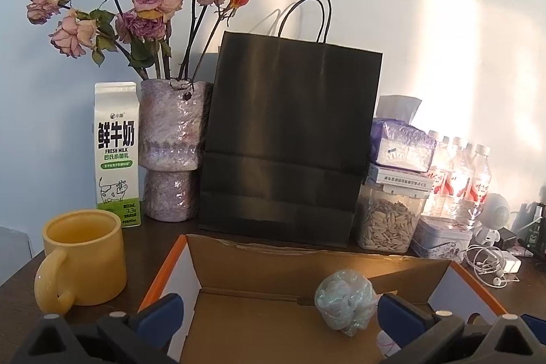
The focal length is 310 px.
On which side should I place a label so it sits over the yellow mug, right or left? -> left
Would making a life-size cutout of the yellow mug as large as the black paper bag at (284,168) really is require scaling it up? -> yes
Which image direction, left or right, takes a centred tool away from the yellow mug? -> right
Is the yellow mug more likely than the black paper bag at (284,168) to fit entirely within the robot hand? -> yes
